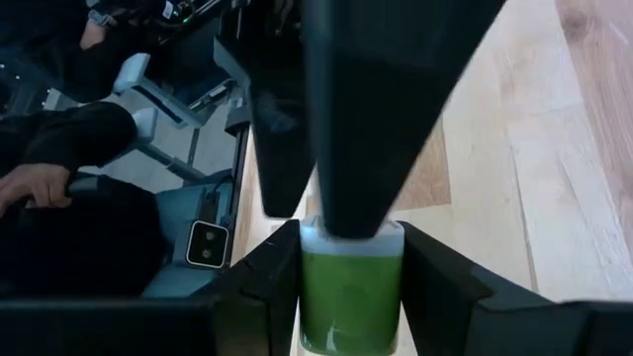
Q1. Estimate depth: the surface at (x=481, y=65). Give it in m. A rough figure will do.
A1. about 0.26 m

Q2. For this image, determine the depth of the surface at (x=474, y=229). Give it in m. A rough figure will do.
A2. about 0.22 m

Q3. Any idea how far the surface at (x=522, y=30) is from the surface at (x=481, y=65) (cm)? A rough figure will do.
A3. about 4 cm

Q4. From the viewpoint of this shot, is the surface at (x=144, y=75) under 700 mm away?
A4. no

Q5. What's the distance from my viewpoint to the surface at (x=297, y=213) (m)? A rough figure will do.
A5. about 0.32 m

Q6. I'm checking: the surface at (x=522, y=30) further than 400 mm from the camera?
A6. no

